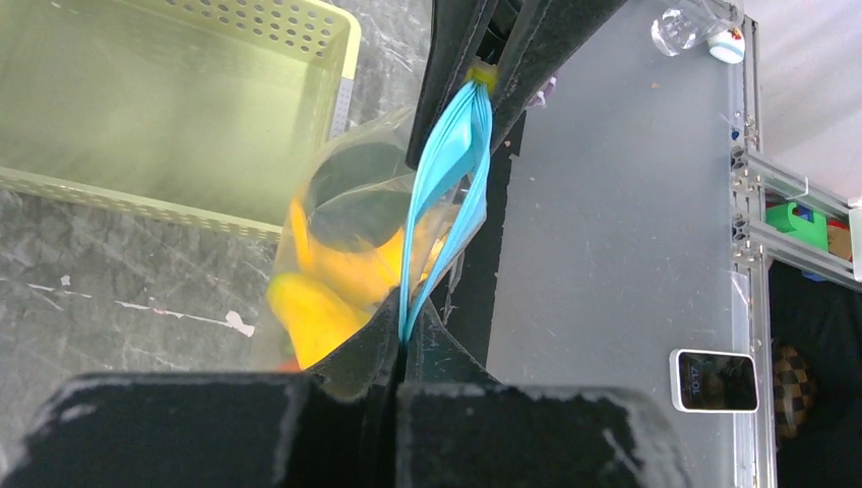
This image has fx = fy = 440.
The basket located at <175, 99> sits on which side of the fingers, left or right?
left
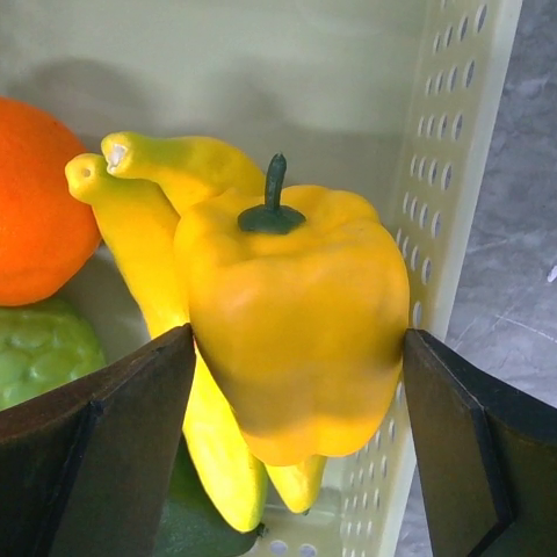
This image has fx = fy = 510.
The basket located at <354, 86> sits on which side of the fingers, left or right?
right
